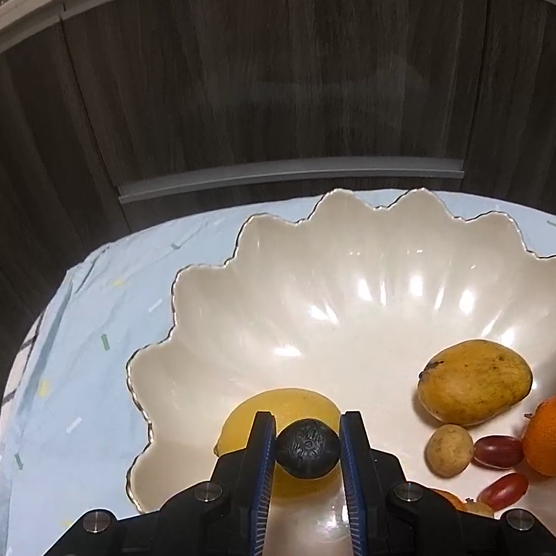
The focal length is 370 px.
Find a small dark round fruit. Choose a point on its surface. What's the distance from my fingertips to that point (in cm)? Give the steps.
Where the fingertips would meet: at (306, 426), depth ≈ 13.1 cm
Small dark round fruit: at (307, 450), depth ≈ 11.2 cm
Forward = object depth − fingertip depth = 11.2 − 13.1 = -1.9 cm
Right of the fingertips ≈ 0.0 cm
Down from the fingertips ≈ 0.3 cm
Straight-line distance = √(forward² + right² + down²) = √((-1.9)² + 0.0² + 0.3²) = 1.9 cm
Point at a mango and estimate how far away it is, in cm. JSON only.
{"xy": [477, 380], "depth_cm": 18.3}
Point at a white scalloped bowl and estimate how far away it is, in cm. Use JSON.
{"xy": [371, 293], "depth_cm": 25.4}
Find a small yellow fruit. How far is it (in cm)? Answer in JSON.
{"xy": [449, 450], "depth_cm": 17.4}
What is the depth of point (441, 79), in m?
0.416
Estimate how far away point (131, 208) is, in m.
0.559
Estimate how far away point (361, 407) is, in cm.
21.6
